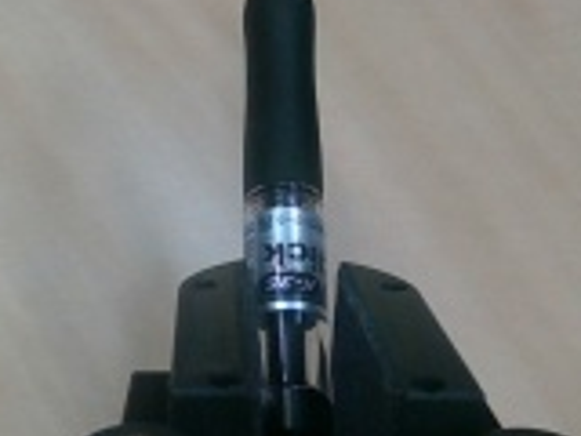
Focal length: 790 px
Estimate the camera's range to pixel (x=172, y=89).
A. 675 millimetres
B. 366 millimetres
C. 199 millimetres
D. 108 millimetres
C.

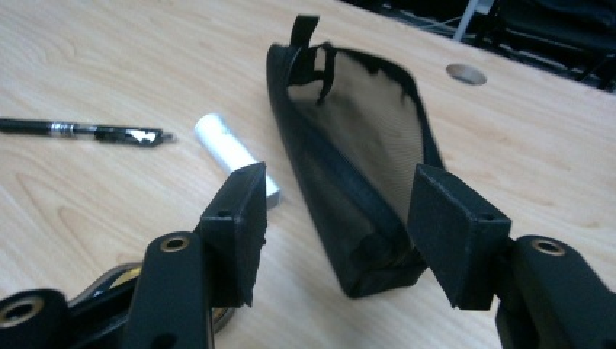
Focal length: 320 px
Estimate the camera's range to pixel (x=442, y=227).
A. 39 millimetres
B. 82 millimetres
B.

